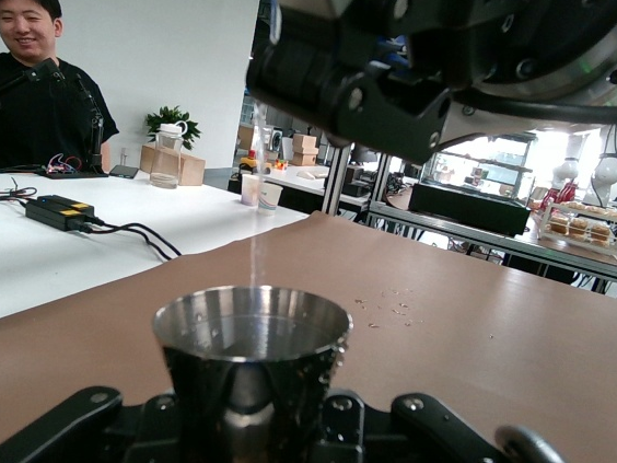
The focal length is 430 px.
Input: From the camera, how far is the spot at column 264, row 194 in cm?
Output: 122.5cm
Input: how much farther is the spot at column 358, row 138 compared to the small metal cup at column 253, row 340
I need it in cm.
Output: 2.8cm
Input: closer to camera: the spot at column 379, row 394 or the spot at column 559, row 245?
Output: The spot at column 379, row 394
